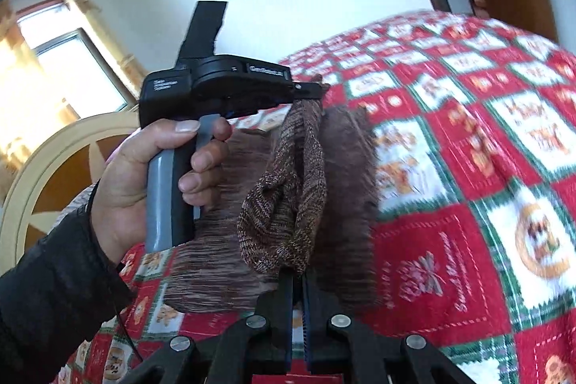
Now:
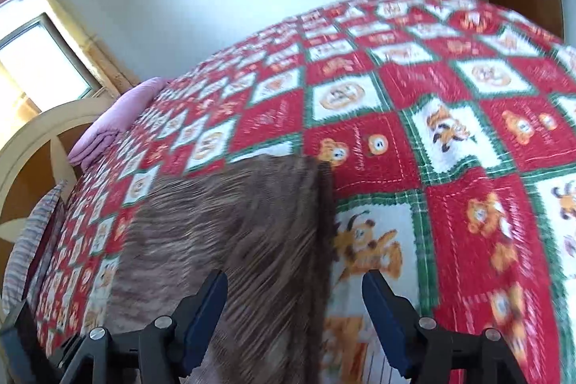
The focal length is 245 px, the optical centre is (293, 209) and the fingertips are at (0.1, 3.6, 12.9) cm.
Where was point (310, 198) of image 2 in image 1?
[359, 120]
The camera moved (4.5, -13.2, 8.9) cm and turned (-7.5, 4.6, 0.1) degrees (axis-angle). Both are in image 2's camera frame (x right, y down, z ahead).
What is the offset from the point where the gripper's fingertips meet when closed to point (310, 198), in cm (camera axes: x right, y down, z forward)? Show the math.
Match in image 1: (359, 120)
Lens distortion: too large to triangulate
Depth by eye ≈ 17.1 cm
Right of the camera = (x - centre x) × depth / focal length = (310 - 293) × 17.1 / 245 = 1.2 cm
Down from the camera = (y - centre y) × depth / focal length = (198 - 209) × 17.1 / 245 = -0.8 cm
From the fingertips = (right, down, depth) - fingertips = (1.2, -0.8, 17.1) - (0.1, 3.6, 12.9) = (1.1, -4.4, 4.2) cm
Is that point where the fingertips would close? no
